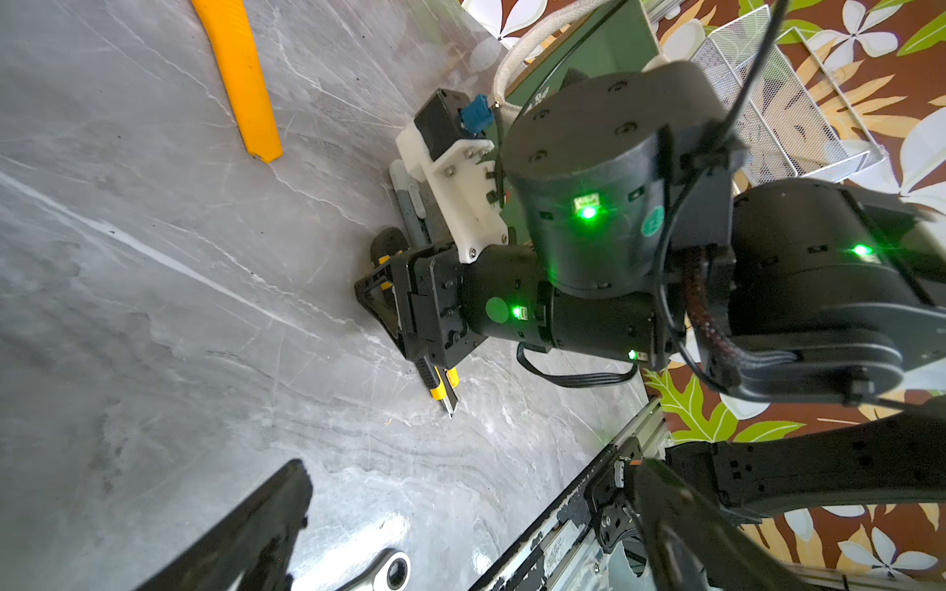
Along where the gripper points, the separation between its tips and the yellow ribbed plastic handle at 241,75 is 20.9 cm.
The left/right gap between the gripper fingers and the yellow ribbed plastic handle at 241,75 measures 16.1 cm to the left.
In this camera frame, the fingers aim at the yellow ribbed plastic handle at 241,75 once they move up.
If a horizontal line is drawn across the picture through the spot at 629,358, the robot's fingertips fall below it.
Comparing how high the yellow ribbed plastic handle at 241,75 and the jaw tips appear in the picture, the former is higher.
